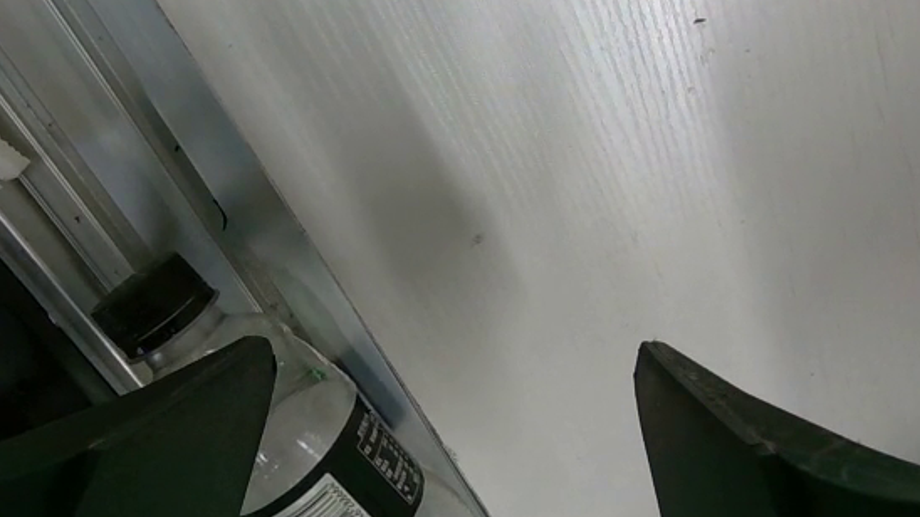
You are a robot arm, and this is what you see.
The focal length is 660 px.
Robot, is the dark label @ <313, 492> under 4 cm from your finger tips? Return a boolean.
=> false
